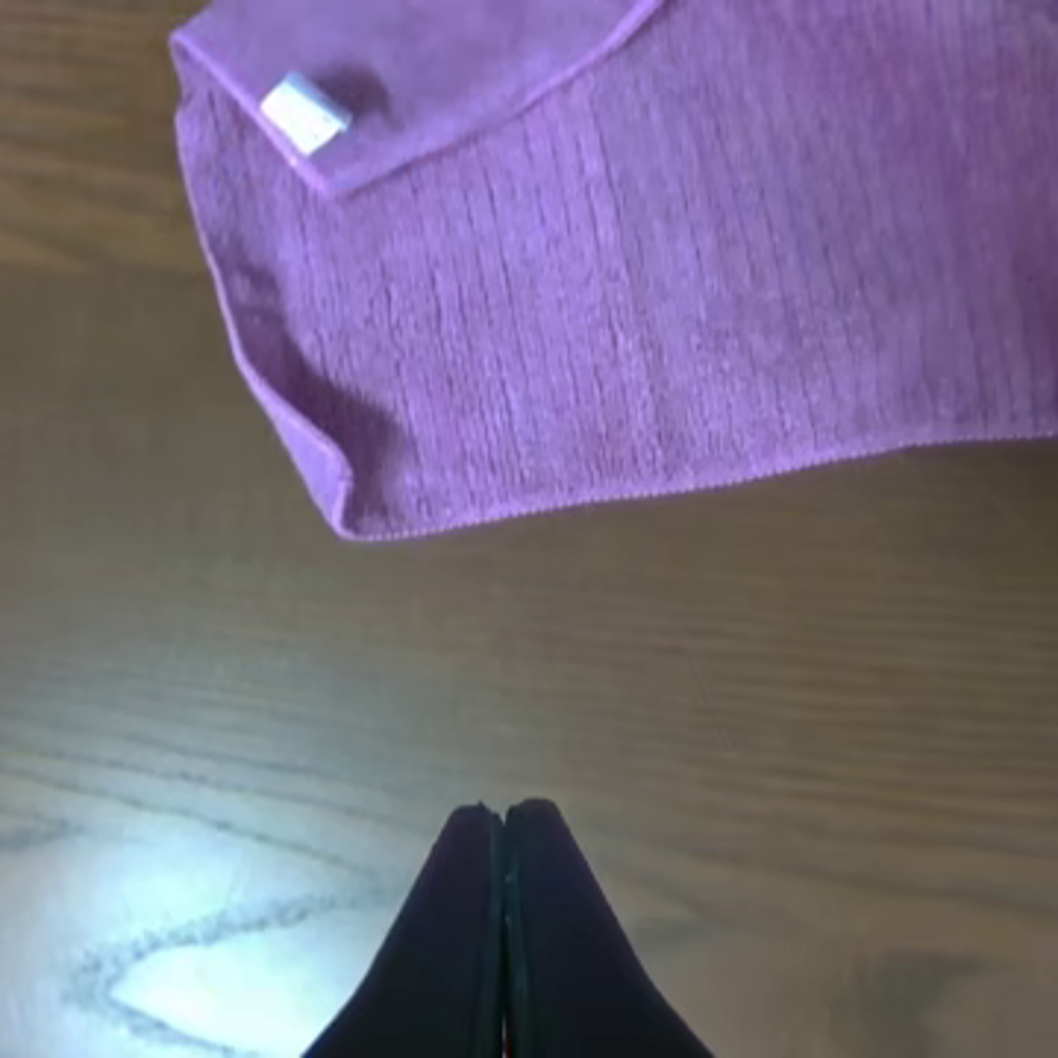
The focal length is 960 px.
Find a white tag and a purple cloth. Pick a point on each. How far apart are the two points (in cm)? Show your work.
White tag: at (307, 116), depth ≈ 27.0 cm
Purple cloth: at (697, 245), depth ≈ 28.8 cm
Offset in the image plane ≈ 11.9 cm
Depth offset = 28.8 − 27.0 = 1.8 cm
Distance = √(offset in the image plane² + depth offset²) = √(11.9² + 1.8²) = 12.0 cm
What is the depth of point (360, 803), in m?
0.29
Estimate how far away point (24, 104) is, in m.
0.32
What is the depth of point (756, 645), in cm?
28.1
